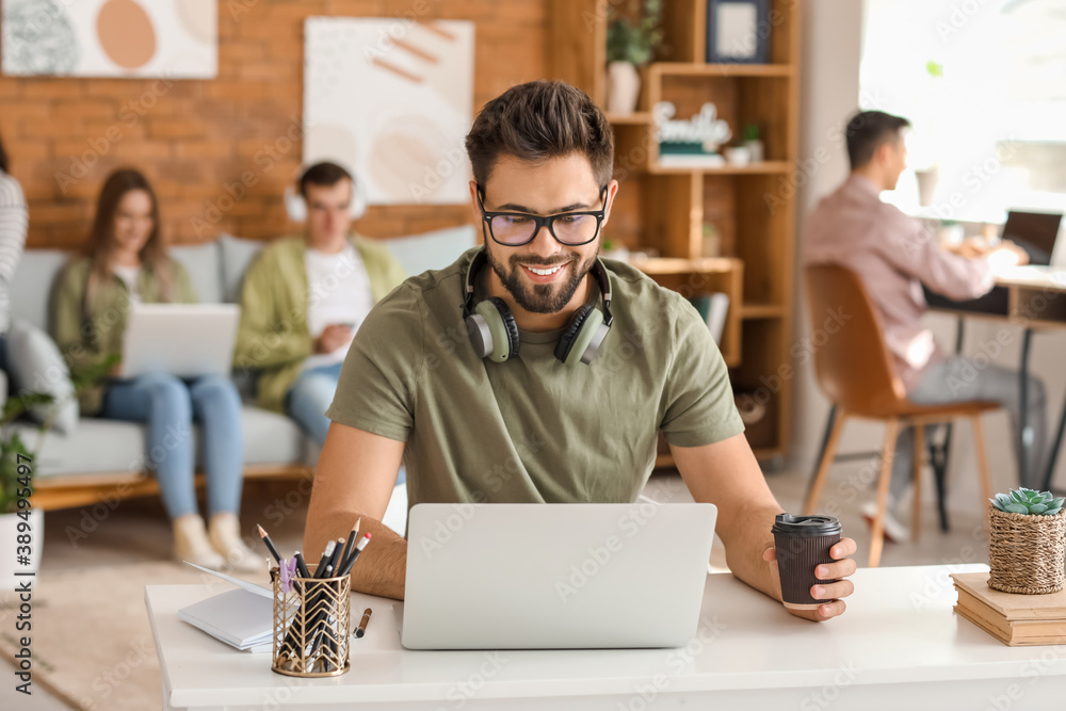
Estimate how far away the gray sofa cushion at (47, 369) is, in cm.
347.3
